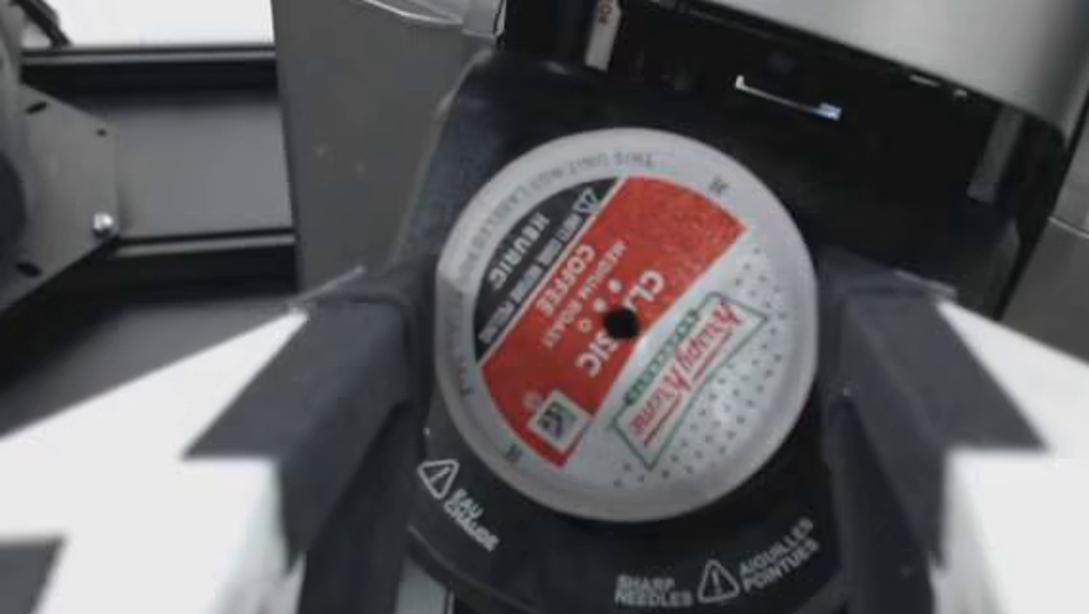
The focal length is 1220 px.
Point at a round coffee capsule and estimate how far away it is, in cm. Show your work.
Pixel: (627, 294)
Endpoints: (625, 129), (625, 520)
Size in pixels = 520 − 129 = 391 px
Physical size ≈ 3.9 cm
Distance from the camera = focal length × physical size / size in pixels = 1220 × 3.9 / 391 = 12.2 cm
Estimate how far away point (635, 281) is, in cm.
12.0
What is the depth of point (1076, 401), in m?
0.079
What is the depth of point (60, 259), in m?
0.531
